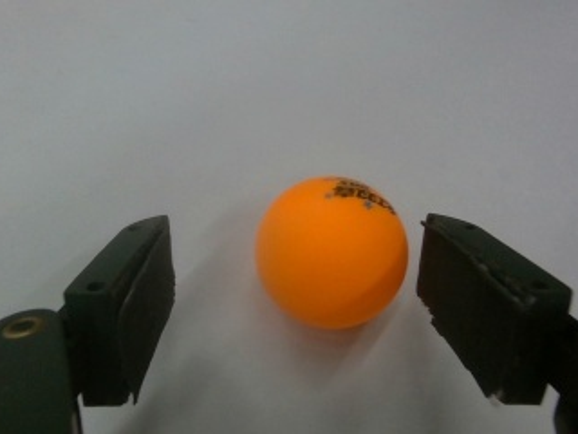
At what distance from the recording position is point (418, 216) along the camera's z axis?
0.478 ft

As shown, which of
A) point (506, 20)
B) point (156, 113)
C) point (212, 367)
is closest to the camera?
point (212, 367)

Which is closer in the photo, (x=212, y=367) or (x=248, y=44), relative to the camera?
(x=212, y=367)

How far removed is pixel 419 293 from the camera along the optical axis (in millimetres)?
102

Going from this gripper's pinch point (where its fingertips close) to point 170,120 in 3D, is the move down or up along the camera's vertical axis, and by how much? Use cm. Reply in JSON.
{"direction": "up", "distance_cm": 4.6}

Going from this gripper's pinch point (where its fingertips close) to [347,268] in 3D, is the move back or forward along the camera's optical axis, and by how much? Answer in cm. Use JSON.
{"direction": "back", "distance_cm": 2.3}

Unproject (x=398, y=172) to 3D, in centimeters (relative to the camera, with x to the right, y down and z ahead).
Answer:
(4.2, -1.7, 15.7)

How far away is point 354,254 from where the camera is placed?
0.090m

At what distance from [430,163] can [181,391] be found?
0.409ft

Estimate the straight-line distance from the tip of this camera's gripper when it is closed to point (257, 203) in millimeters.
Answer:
29

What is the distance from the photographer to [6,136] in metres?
0.136

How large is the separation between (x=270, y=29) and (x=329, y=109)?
0.062 meters

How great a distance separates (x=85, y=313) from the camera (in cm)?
6.2

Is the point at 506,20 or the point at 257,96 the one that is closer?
the point at 257,96

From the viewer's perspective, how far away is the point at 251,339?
11.1cm

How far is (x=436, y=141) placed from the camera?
0.558 ft

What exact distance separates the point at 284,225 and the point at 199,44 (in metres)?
0.130

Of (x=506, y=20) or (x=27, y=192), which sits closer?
(x=27, y=192)

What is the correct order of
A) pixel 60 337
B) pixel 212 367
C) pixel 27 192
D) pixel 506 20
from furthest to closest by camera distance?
pixel 506 20
pixel 27 192
pixel 212 367
pixel 60 337

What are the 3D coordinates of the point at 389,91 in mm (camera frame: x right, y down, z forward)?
(46, -58, 185)

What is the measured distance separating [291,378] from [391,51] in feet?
0.555

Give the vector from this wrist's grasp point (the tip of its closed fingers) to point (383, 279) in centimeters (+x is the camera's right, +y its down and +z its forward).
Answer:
(2.1, 0.7, -2.0)

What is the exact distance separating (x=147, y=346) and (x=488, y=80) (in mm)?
202

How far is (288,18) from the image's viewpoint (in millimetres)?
207

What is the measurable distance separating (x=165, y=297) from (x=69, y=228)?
5.5cm

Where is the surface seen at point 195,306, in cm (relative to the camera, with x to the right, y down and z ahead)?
(-2.8, 2.6, 11.4)

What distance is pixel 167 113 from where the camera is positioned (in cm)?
15.5
